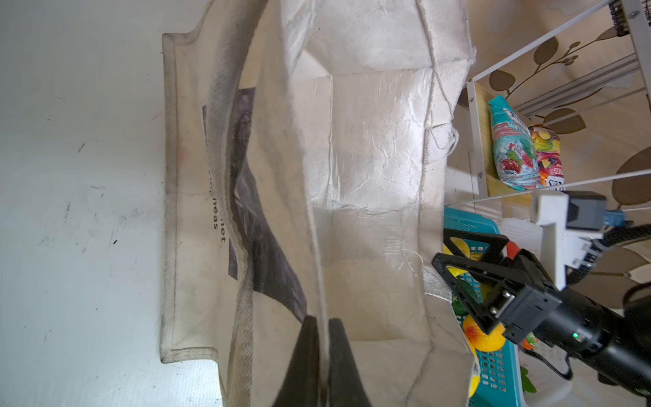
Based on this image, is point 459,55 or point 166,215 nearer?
point 459,55

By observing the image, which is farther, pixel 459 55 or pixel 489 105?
pixel 489 105

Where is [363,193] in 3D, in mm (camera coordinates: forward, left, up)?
(279, -52, 16)

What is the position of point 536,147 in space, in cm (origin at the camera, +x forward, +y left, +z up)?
(45.6, -43.1, 11.3)

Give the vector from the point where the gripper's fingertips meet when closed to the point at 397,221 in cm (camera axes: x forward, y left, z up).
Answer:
(19.5, -9.7, 3.5)

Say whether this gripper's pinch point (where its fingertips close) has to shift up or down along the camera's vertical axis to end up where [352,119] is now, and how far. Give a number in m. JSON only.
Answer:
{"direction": "up", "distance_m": 0.142}

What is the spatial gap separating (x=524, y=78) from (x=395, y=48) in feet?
2.209

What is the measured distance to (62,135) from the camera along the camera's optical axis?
0.826 ft

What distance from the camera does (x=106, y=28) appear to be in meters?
0.290

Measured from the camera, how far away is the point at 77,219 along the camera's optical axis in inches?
9.73

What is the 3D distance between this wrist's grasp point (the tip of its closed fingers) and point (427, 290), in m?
0.238

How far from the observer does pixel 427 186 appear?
27.9cm

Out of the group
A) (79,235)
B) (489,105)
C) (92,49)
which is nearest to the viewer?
(79,235)

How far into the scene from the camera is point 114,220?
0.859 ft

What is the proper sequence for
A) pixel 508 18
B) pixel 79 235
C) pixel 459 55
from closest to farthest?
pixel 459 55, pixel 79 235, pixel 508 18

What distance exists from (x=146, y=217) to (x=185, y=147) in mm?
97

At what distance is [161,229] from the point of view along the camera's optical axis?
11.13 inches

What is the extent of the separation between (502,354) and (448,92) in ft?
1.487

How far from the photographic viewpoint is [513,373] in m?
0.406

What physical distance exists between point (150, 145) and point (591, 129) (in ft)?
3.414

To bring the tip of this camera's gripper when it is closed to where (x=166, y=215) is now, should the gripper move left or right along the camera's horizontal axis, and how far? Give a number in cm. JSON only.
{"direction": "left", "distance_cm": 19.4}

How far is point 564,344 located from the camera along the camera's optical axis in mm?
239

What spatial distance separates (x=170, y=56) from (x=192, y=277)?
0.289 meters

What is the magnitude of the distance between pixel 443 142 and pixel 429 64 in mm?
79

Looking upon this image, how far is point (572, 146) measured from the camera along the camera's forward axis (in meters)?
0.666

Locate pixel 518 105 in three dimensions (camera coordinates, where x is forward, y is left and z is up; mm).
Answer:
(713, -617, 300)

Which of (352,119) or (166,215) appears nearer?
(352,119)
